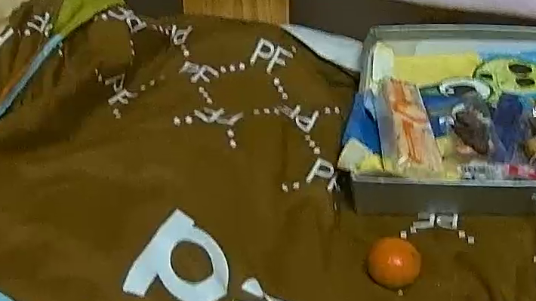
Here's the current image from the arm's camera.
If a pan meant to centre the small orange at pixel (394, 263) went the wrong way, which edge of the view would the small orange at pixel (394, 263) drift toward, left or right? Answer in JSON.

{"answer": "right"}

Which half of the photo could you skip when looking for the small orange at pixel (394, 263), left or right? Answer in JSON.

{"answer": "left"}

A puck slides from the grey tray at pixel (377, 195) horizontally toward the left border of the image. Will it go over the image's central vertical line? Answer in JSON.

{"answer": "yes"}

